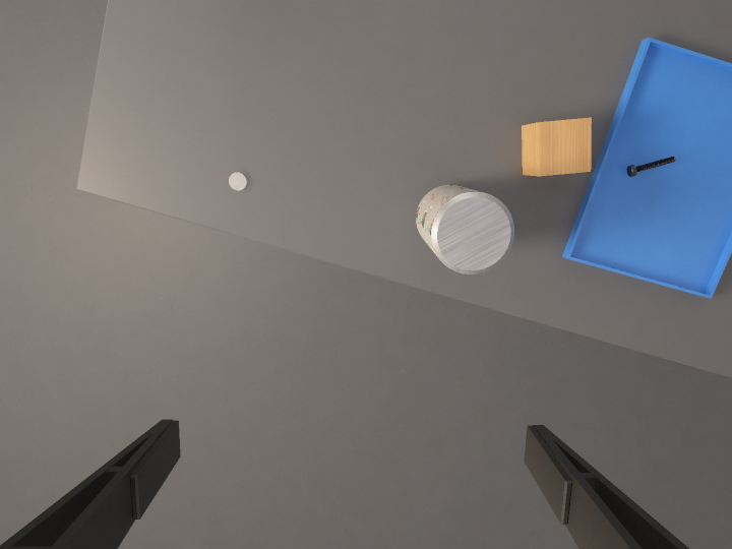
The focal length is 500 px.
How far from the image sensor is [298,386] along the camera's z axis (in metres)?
1.31

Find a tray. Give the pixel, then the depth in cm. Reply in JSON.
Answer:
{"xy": [671, 199], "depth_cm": 50.8}

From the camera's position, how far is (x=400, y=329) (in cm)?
128.1

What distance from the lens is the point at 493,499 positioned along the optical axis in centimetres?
139.4

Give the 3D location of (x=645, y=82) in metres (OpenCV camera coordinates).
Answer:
(0.268, -0.184, 0.483)

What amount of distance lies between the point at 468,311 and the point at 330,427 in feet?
1.56

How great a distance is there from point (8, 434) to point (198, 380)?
53.6cm

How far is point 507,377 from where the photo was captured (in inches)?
51.72

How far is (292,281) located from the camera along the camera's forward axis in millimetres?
1250

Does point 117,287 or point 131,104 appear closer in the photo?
point 131,104

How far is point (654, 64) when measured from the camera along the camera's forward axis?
1.574 ft

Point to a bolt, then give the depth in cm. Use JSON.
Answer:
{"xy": [634, 170], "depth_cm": 49.0}

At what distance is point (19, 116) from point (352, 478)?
3.976 ft

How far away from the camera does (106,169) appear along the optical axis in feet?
1.64

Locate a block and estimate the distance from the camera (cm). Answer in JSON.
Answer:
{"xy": [556, 146], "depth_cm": 45.2}

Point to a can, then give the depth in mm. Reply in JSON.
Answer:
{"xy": [466, 228], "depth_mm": 393}

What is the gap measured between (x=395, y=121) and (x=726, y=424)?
1386 mm

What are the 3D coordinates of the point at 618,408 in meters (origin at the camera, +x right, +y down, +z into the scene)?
(0.671, 0.355, 1.336)

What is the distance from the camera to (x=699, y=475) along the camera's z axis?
1.38 metres

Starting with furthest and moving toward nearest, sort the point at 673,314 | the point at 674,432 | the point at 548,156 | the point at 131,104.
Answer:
the point at 674,432 > the point at 673,314 > the point at 131,104 > the point at 548,156

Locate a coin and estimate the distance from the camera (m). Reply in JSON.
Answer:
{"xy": [238, 181], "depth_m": 0.501}

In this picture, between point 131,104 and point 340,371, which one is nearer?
point 131,104
